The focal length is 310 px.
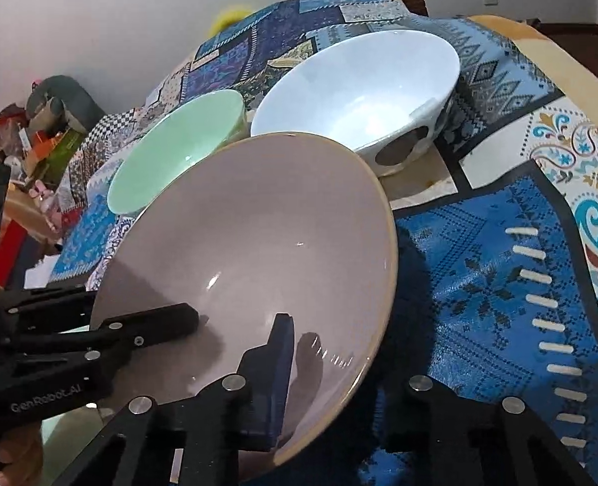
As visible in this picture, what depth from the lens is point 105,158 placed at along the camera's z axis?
2.752 ft

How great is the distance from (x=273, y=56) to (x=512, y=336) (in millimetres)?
511

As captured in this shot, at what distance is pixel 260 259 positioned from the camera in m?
0.162

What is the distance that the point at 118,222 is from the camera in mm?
305

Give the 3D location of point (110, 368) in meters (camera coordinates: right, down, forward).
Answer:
(-0.079, 0.050, 0.102)

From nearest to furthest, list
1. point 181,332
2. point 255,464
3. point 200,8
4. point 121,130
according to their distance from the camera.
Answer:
point 255,464 < point 181,332 < point 121,130 < point 200,8

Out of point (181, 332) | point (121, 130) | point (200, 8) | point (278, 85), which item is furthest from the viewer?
point (200, 8)

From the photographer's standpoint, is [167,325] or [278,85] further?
[278,85]

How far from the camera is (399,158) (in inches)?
6.06

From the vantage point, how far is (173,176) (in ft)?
0.944

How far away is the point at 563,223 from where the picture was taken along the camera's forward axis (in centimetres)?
9.1

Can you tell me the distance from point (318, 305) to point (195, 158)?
0.720 feet

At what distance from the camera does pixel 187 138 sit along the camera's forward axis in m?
0.282

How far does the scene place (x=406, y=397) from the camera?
0.229 feet

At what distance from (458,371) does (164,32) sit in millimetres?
1669

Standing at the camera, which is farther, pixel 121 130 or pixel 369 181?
pixel 121 130

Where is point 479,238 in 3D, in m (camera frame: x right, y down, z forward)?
(0.078, -0.002, 0.117)

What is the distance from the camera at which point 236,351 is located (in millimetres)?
145

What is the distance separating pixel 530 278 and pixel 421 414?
0.072m

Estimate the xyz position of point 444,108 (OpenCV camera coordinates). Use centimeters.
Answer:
(7.1, -6.8, 13.1)

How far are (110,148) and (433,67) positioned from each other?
0.998 meters

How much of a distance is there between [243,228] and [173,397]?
0.096 meters

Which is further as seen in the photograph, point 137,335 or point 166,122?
point 166,122
